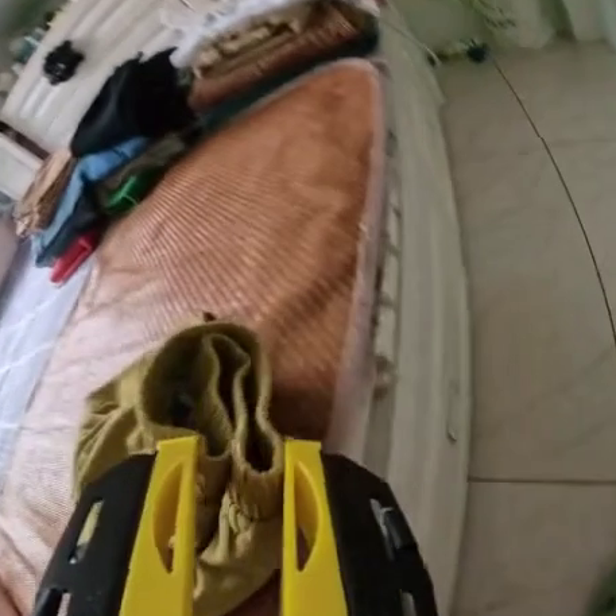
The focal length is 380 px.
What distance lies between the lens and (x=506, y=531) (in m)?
0.558

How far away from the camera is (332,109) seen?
22.41 inches

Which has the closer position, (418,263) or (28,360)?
(418,263)

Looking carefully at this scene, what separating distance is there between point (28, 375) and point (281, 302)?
2.556 feet

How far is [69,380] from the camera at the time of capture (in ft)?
1.842

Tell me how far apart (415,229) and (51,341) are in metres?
0.790

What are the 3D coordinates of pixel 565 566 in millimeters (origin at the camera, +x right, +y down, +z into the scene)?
(476, 391, 473)

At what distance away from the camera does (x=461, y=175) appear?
1153mm

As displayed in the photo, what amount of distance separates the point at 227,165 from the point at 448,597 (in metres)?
0.853

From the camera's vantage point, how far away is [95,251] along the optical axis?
0.902 metres

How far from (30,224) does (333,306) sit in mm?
1019

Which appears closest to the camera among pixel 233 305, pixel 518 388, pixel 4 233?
pixel 233 305

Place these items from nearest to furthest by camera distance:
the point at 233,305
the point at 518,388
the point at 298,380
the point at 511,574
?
the point at 298,380
the point at 233,305
the point at 511,574
the point at 518,388

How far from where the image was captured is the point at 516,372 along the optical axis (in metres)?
0.735

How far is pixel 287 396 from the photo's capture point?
0.898ft

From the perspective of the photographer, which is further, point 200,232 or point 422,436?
point 200,232

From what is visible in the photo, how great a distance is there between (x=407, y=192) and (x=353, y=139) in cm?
9.3

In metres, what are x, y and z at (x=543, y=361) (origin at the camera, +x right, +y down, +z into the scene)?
(0.493, 0.075, 0.720)

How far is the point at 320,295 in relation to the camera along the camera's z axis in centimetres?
32.4

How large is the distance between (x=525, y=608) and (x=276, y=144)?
862 millimetres

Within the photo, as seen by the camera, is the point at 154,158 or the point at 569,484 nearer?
the point at 569,484

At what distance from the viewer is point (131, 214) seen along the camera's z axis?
84.3cm

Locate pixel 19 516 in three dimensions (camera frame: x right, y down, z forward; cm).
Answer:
(-46.4, 29.7, 42.1)
